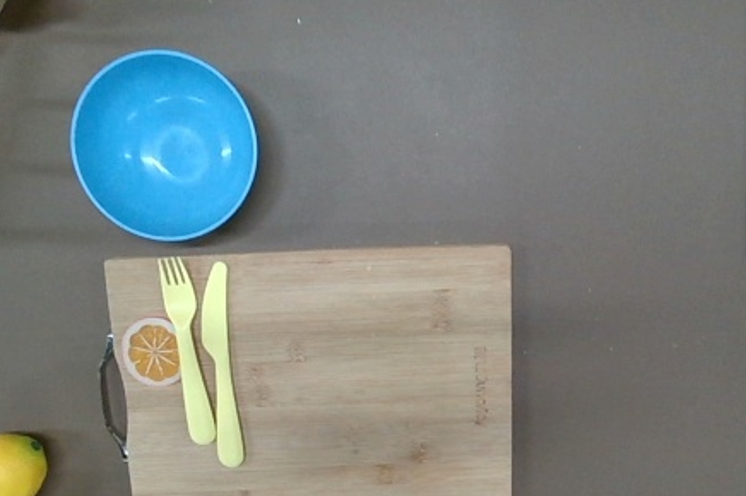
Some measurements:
Question: Give me the width of the orange @ (x=151, y=353), please. A rough figure will do.
Answer: 5 cm

